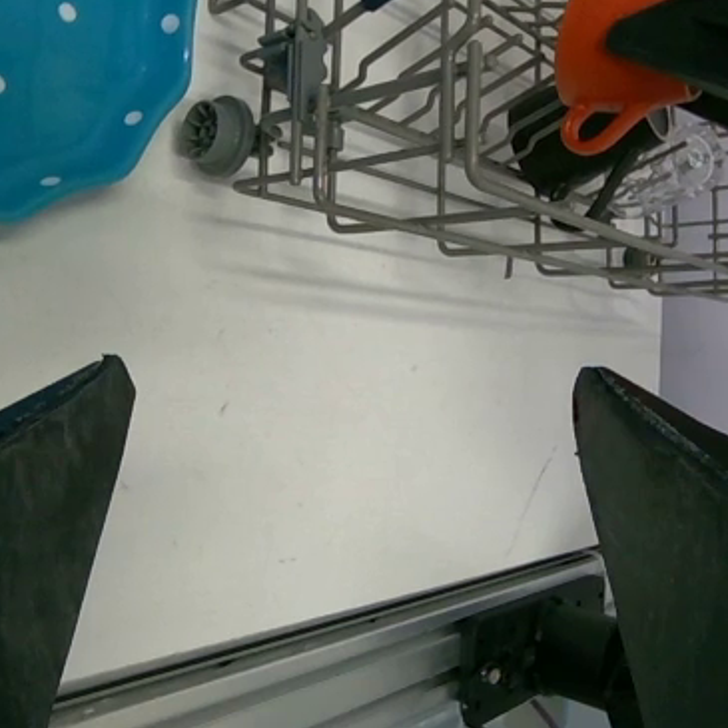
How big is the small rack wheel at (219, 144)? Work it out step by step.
Physical size ≈ 3.3 cm
Opposite edges: (219, 98), (219, 176)
Size in pixels = 176 − 98 = 78 px
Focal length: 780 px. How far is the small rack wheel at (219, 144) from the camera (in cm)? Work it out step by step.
Depth = focal length × physical size ÷ size in pixels = 780 × 3.3 ÷ 78 = 33.0 cm
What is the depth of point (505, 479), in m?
0.56
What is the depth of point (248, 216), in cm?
38.5
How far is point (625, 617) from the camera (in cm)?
12.0
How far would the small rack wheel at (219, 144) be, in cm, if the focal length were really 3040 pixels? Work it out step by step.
Depth = focal length × physical size ÷ size in pixels = 3040 × 3.3 ÷ 78 = 128.6 cm
